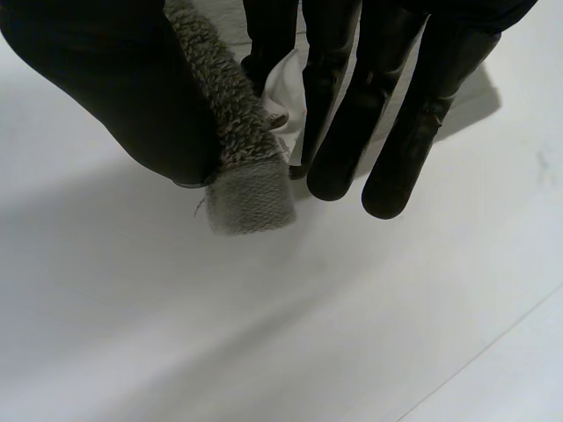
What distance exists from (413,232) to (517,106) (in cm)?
18.2

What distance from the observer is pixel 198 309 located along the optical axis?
0.213 m

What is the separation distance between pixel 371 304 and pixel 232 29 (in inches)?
8.54

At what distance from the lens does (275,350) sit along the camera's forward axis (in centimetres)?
22.3

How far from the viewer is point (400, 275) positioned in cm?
25.8

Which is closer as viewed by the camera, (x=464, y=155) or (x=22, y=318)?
(x=22, y=318)

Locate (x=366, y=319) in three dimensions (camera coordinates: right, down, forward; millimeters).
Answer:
(62, 79, 245)

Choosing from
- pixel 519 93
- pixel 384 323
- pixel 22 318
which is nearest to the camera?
pixel 22 318

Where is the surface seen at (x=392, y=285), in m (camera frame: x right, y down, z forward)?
(0.084, 0.057, 0.256)

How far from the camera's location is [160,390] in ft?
0.664

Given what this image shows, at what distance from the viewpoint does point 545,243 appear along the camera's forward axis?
314 millimetres

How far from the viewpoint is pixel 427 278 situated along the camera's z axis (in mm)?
266

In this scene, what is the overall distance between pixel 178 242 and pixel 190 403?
97 mm

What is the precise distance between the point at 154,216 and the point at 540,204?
1.111 ft

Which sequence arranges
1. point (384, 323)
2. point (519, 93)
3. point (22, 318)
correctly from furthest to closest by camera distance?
point (519, 93) → point (384, 323) → point (22, 318)

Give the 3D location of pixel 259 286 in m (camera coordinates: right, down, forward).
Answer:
(-0.012, 0.051, 0.227)

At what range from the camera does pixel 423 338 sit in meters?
0.258

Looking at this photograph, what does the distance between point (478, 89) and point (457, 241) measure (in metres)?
0.144

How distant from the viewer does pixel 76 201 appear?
205mm

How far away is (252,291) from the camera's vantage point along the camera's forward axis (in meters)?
0.225

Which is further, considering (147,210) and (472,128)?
(472,128)

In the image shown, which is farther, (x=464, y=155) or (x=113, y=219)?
(x=464, y=155)

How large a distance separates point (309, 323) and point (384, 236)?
8.6 centimetres
